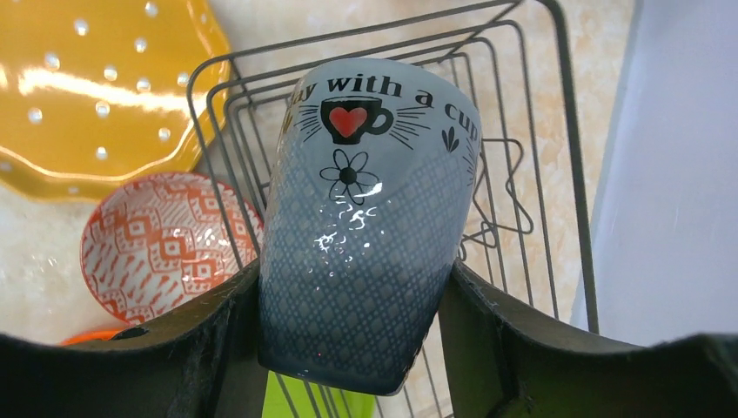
> Is the width of the grey printed ceramic mug smaller than 3 in? Yes or no?
yes
> If the robot picked up the patterned bowl seen at [157, 257], would it need to carry it left or right to reach the grey printed ceramic mug?
right
> Someone wants to drag the yellow plate seen at [101, 57] to the grey printed ceramic mug. Do they drag it right or left in the picture?
right
> Seen from the camera, does the yellow plate seen at [101, 57] appear farther or closer than the grey printed ceramic mug?
farther
> From where the camera sits, is the grey printed ceramic mug closer or farther than the patterned bowl seen at [157, 257]?
closer
> To get the grey printed ceramic mug to the patterned bowl seen at [157, 257], which way does it have to go in the frame: down or up?
down
> Does the grey printed ceramic mug need to move down or up in the image so that it reaches the yellow plate seen at [101, 57]?
up
